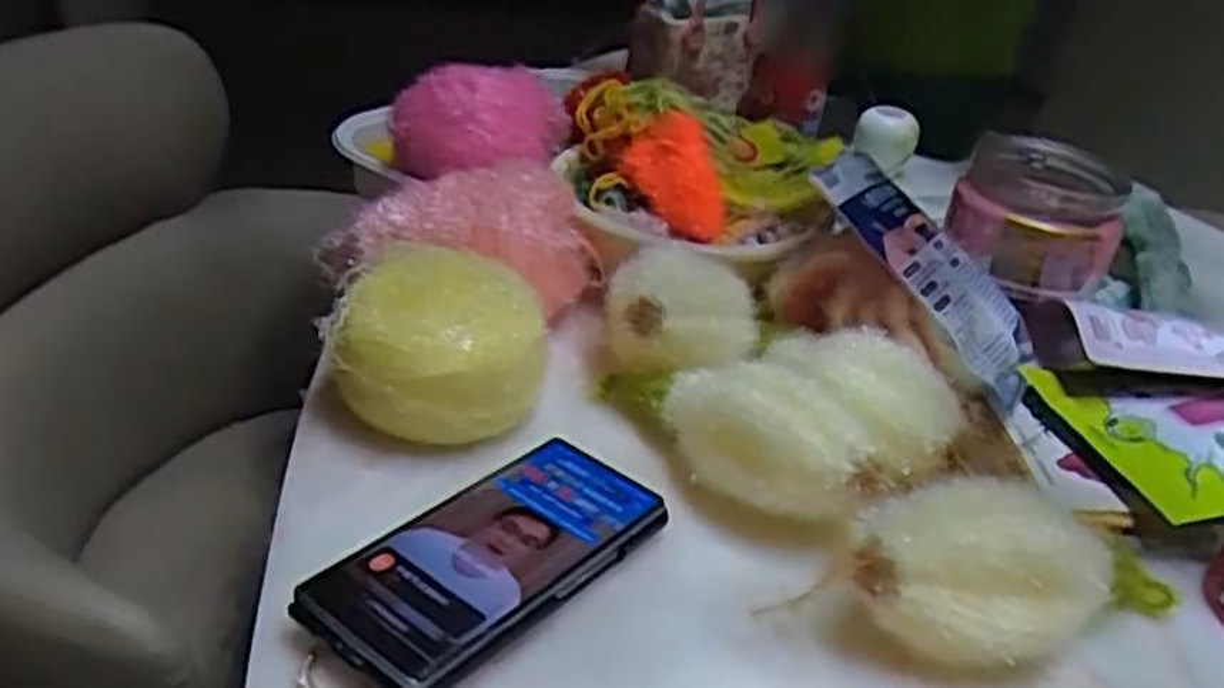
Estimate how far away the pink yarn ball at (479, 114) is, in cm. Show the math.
Opposite edges: (389, 130), (563, 104)
Actual span ≈ 12.7 cm
Apparent span = √((563 − 389)² + (130 − 104)²) = 176 px
Focal length ≈ 1000 px
Distance = focal length × actual span ÷ apparent span = 1000 × 12.7 ÷ 176 = 72.2 cm
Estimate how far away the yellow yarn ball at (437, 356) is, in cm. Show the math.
Opposite edges: (326, 345), (547, 345)
Actual span ≈ 11.7 cm
Apparent span = 547 − 326 = 221 px
Distance = focal length × actual span ÷ apparent span = 1000 × 11.7 ÷ 221 = 52.9 cm
